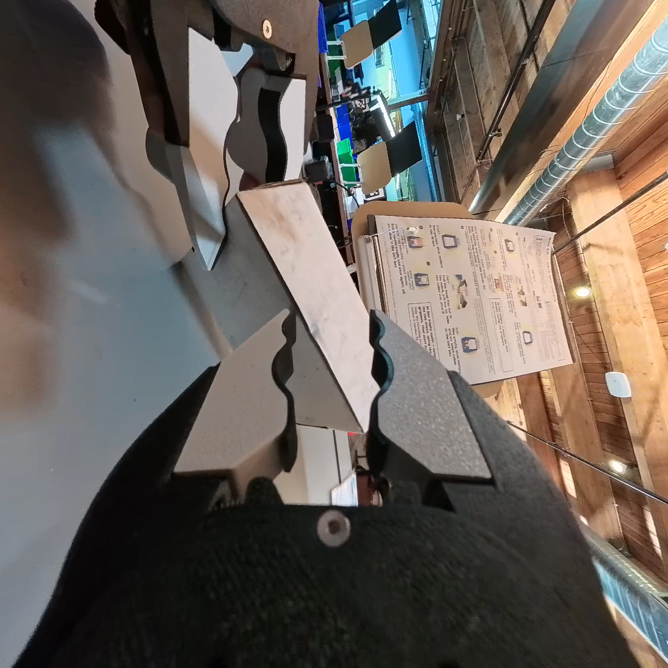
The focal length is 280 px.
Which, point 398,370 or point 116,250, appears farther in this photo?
point 116,250

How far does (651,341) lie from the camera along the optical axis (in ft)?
8.957

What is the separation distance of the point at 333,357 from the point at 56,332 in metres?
0.132

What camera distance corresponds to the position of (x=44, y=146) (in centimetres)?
13.4

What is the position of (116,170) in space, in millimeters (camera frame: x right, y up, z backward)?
(-133, 100, -172)

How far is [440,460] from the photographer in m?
0.065

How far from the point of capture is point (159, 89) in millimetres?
115

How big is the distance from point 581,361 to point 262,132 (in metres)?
5.105

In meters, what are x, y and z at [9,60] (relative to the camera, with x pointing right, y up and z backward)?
(-0.145, 0.122, -0.126)

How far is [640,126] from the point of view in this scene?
261.2cm

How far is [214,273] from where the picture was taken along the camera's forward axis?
0.622 feet

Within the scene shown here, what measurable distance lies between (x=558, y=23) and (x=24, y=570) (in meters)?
5.242

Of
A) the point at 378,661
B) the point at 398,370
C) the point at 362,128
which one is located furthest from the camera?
the point at 362,128

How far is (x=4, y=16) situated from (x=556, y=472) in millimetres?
6712

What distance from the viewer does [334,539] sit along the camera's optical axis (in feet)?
0.172

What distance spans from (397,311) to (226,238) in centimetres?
31.0

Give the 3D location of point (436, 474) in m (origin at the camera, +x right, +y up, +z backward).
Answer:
(0.023, -0.031, -0.062)

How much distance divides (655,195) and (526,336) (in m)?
3.564

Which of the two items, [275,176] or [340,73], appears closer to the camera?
[275,176]

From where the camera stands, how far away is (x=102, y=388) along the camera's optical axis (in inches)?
5.69

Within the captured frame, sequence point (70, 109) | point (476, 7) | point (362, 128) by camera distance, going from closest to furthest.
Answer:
point (70, 109) → point (362, 128) → point (476, 7)

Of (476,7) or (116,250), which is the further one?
(476,7)

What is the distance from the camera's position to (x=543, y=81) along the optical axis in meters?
2.301
